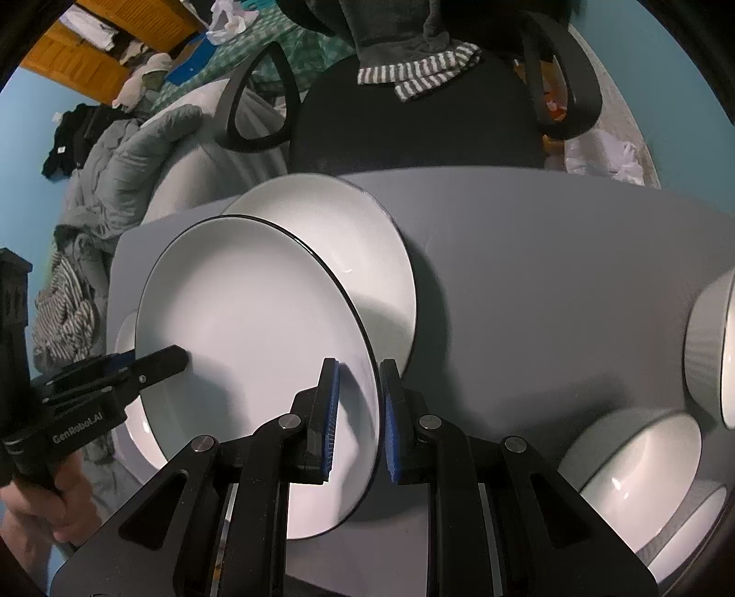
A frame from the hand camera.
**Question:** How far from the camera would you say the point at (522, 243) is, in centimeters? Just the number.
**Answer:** 13.5

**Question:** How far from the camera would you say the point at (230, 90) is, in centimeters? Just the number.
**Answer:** 40.1

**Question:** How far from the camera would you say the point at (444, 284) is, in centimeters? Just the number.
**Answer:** 14.8

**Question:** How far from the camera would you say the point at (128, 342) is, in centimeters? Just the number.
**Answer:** 25.6

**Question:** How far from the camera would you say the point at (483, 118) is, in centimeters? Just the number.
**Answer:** 34.4

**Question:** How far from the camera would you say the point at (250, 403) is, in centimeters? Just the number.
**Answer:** 15.2

